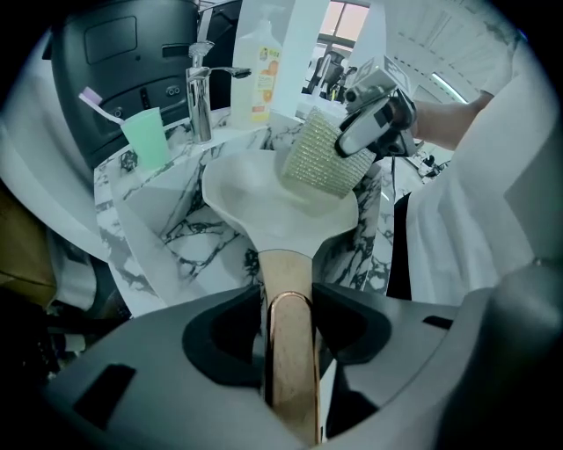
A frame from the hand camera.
From the camera, how far is the surface at (387, 223)? [cm]
Close to 15.4cm.
whether the surface at (270, 320) is farther from the viewer than the surface at (270, 133)
Nope
Does the surface at (318, 117) or the surface at (269, 161) sit farther from the camera?
It would be the surface at (269, 161).
Depth estimate for the surface at (316, 145), please. [cm]
It's 13.6cm away.
What depth does the camera see the surface at (341, 159) at? [cm]
Somewhere near 14.8cm.
